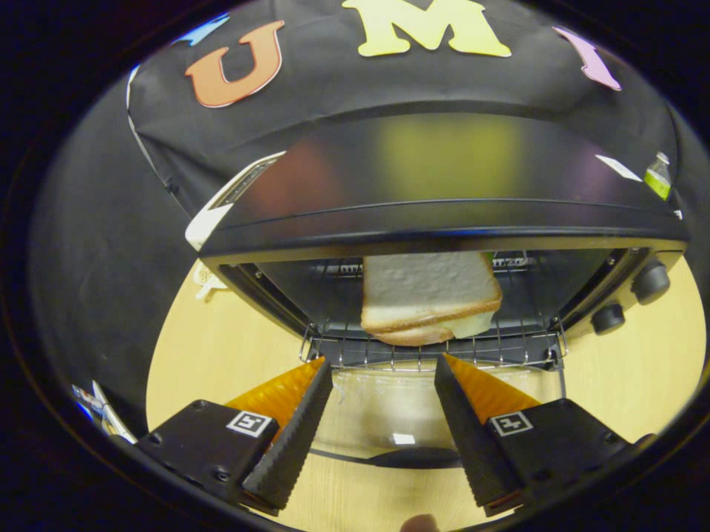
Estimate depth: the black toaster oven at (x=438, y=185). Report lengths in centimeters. 9.9
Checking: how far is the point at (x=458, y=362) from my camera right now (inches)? 4.8
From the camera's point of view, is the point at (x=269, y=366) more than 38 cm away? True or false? False
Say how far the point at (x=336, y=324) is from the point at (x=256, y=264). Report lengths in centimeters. 12.4
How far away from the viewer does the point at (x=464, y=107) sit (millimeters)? 357
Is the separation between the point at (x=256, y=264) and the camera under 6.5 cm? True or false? False
